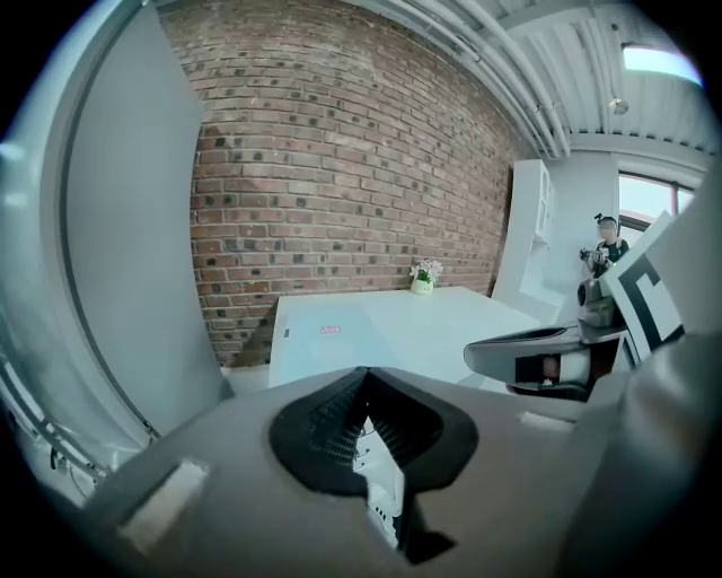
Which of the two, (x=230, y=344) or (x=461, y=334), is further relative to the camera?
(x=230, y=344)

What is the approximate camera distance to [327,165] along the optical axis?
606 millimetres

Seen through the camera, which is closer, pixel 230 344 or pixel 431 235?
pixel 230 344

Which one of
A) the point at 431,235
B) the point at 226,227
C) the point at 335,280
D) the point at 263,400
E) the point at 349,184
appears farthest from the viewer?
the point at 431,235

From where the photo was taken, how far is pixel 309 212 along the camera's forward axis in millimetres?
647

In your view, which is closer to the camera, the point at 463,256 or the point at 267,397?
the point at 267,397

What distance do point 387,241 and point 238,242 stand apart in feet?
2.19

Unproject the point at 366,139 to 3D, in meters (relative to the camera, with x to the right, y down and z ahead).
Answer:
(0.015, -0.654, 0.621)

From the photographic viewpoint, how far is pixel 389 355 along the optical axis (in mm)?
367

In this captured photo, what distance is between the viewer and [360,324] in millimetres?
468

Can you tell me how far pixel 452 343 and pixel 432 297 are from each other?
16.34 inches

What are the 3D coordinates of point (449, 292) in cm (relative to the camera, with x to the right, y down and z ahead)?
(54.5, 4.3, 100.0)

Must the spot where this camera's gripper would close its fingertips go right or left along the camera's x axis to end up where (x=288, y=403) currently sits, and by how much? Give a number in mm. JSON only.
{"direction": "left", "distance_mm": 40}

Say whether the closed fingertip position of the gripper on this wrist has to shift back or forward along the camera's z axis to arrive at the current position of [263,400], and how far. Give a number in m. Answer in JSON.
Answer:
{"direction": "back", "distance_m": 0.048}

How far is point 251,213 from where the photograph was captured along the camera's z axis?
556 mm

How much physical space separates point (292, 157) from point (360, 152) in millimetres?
290

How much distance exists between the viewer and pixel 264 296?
68.0cm

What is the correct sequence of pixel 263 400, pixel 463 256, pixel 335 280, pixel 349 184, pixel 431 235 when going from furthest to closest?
pixel 463 256, pixel 431 235, pixel 335 280, pixel 349 184, pixel 263 400

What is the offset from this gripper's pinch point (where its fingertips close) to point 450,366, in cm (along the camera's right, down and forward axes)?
(22.7, 16.1, 29.1)

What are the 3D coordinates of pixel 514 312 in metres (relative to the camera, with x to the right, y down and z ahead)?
(0.875, 0.150, 0.783)

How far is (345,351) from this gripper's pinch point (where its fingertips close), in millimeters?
266

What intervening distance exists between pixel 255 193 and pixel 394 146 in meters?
0.66

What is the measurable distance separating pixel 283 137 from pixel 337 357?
0.79 metres

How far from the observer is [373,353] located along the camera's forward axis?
1.196 feet

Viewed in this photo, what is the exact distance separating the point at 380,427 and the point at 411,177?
965mm

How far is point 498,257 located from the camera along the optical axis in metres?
1.36

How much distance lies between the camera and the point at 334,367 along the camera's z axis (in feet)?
1.01
